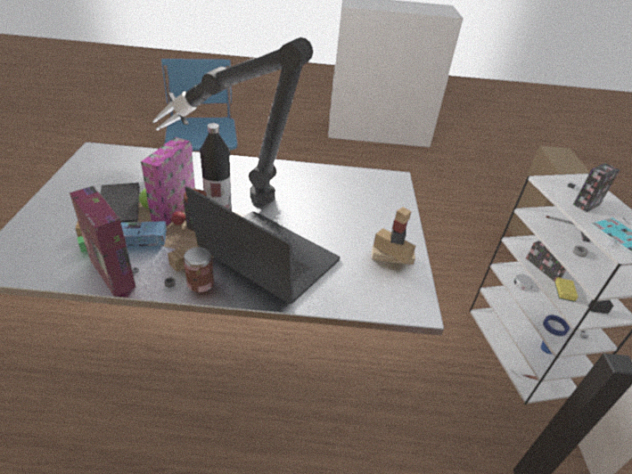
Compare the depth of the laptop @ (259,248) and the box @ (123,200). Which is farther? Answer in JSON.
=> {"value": "box"}
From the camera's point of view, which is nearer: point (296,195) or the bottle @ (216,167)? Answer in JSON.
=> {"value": "bottle @ (216,167)"}
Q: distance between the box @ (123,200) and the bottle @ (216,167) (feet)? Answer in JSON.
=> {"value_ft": 1.2}
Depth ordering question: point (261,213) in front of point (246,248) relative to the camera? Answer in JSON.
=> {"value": false}
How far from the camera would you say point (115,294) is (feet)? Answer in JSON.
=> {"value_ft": 3.8}
